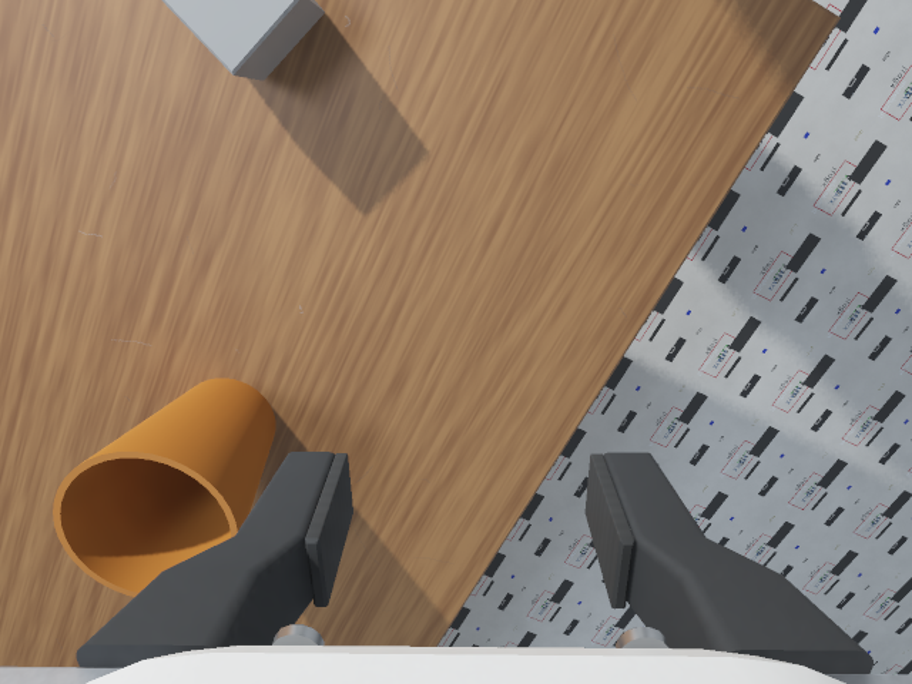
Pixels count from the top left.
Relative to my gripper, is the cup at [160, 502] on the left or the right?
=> Left
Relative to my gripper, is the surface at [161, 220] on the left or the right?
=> Left
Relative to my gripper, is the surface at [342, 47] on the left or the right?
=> Left
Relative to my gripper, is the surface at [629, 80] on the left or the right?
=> Right
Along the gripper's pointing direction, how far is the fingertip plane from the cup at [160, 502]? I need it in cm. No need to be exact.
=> ~15cm
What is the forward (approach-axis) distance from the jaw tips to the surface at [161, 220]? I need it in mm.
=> ~204mm
